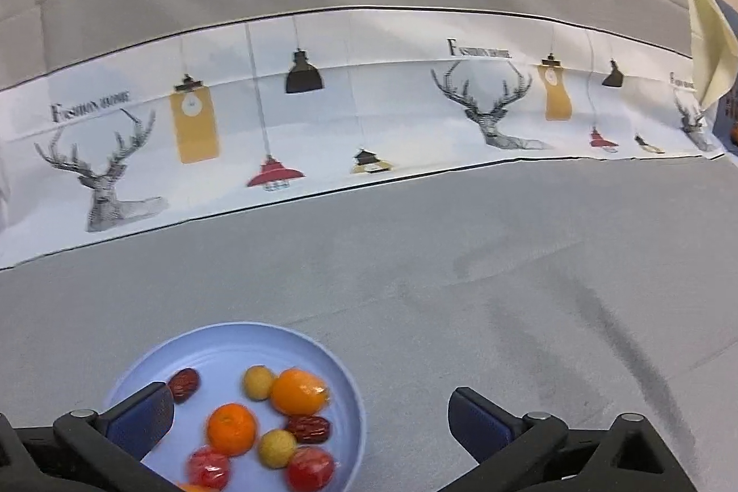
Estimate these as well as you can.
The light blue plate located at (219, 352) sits 0.36 m from the camera.
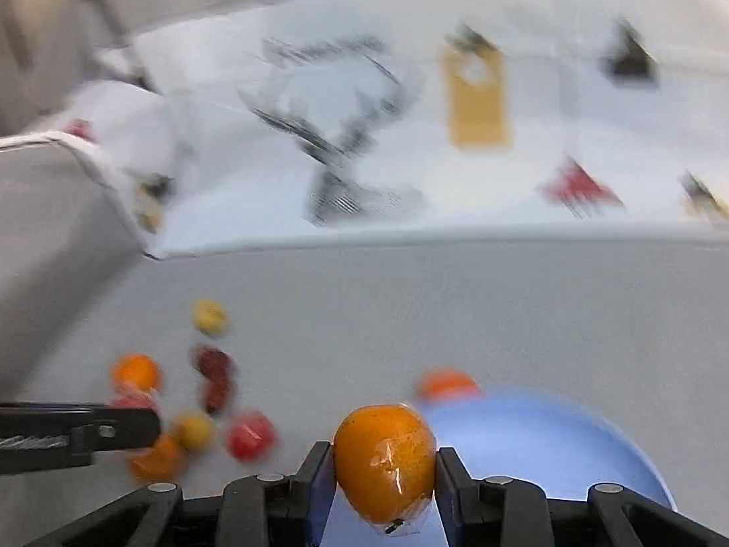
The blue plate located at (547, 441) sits 0.27 m from the camera.
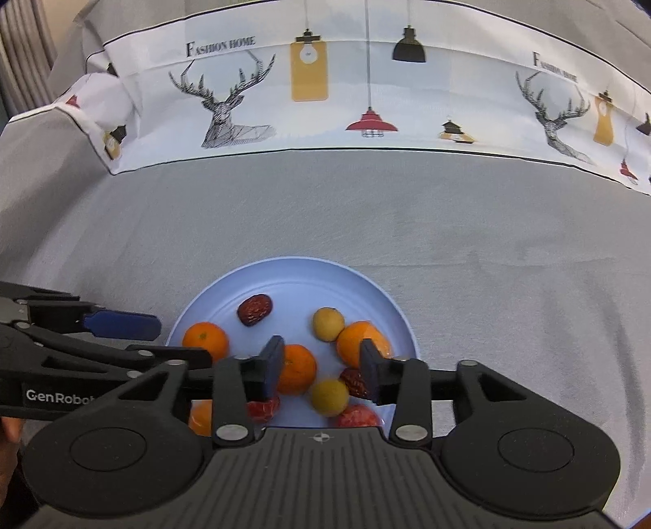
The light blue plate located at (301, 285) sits 0.27 m from the camera.
